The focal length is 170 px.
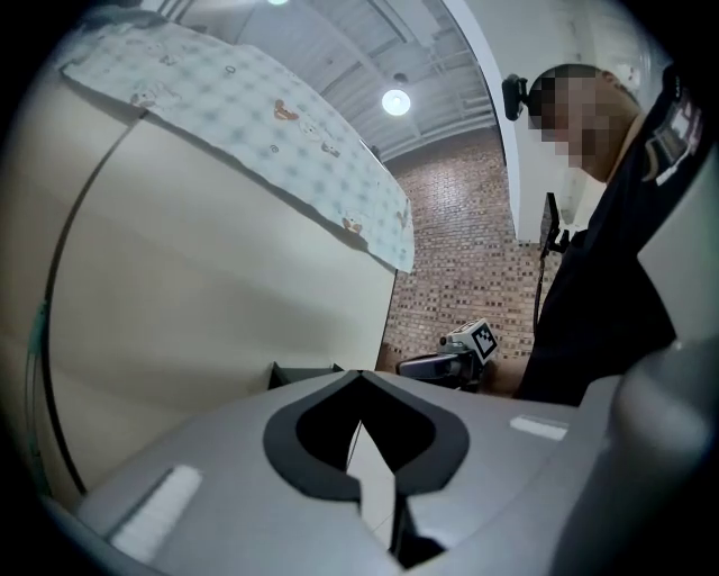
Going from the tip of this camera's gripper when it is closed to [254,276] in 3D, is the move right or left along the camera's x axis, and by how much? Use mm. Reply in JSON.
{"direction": "left", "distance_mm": 220}

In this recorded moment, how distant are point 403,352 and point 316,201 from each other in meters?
2.100

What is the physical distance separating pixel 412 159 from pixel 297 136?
4205mm

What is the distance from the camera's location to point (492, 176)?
1.997 m

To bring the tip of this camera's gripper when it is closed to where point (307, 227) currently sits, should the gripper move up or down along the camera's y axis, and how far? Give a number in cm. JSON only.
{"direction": "up", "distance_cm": 19.9}

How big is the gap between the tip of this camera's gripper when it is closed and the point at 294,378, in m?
0.283

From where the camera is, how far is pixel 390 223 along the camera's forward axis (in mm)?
589

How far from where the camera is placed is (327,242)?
0.436 meters

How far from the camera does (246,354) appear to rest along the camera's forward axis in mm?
291

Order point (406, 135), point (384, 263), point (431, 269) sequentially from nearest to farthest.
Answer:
point (384, 263)
point (431, 269)
point (406, 135)

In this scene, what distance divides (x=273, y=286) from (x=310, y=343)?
168 mm

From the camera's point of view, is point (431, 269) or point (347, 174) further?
point (431, 269)

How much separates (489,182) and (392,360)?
10.021ft

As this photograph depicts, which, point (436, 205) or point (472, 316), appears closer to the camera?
point (472, 316)

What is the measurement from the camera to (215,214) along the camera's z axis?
24.4 centimetres

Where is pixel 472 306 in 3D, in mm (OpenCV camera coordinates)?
(1292, 221, 1737)

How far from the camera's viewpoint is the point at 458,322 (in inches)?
69.90

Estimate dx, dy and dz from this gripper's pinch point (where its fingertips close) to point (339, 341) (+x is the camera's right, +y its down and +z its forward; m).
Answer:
(-0.066, 0.101, 0.359)

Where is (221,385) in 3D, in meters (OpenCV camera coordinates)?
(-0.271, 0.192, 0.249)

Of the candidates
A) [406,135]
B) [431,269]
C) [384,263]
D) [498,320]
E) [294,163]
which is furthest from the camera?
[406,135]

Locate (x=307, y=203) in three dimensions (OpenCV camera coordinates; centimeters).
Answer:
(-12.2, -19.4, 35.7)

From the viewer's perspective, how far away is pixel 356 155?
1.595 feet

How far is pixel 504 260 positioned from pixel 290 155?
2305 millimetres

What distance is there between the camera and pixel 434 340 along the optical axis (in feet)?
6.165

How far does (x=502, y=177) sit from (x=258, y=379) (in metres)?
3.470

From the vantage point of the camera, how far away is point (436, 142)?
3.023m

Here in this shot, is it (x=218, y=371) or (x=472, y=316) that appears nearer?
(x=218, y=371)
